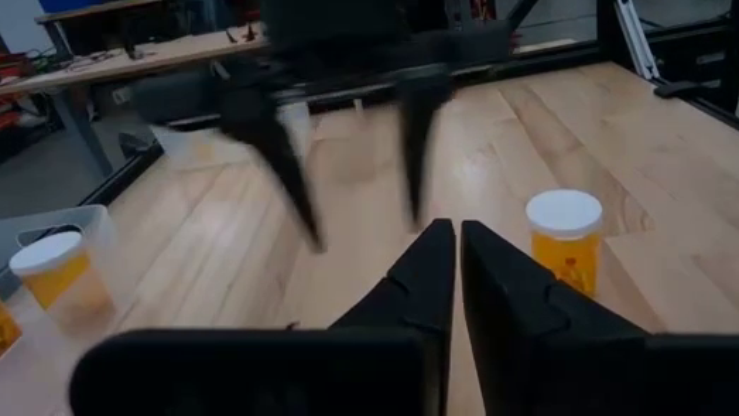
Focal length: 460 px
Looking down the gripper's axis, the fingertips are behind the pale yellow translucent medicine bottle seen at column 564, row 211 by 0.161 m.
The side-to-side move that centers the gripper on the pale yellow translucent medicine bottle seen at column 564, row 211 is 0.078 m to the right.
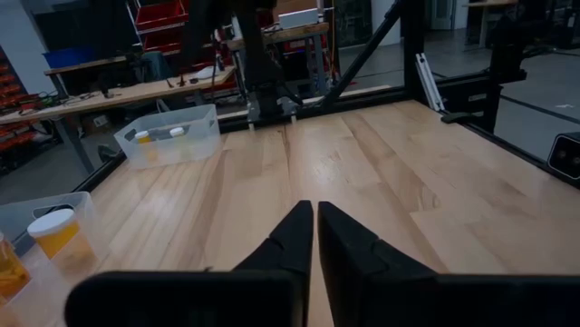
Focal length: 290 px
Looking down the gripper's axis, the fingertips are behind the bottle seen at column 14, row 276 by 0.176 m.
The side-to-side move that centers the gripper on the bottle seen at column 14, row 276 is 0.333 m to the left.
